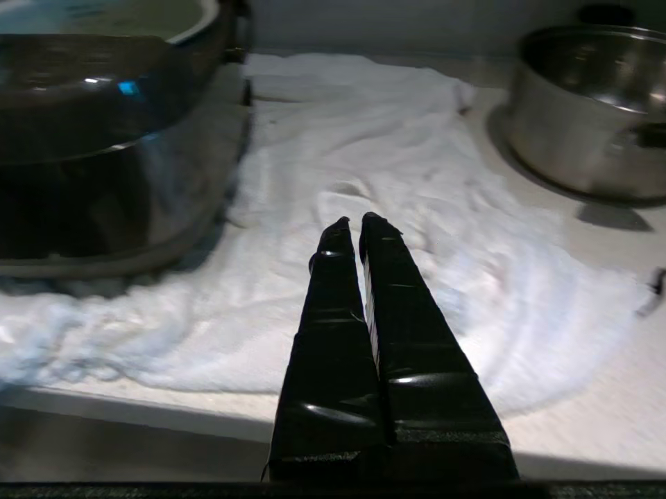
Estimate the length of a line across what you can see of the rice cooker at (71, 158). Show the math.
Physical size: about 17.2 cm
Edges: (57, 34), (85, 278)
Apparent size = sqrt((85 - 57)^2 + (278 - 34)^2) = 246 px
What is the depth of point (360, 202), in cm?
45.2
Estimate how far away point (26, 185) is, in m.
0.28
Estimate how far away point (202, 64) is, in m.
0.32
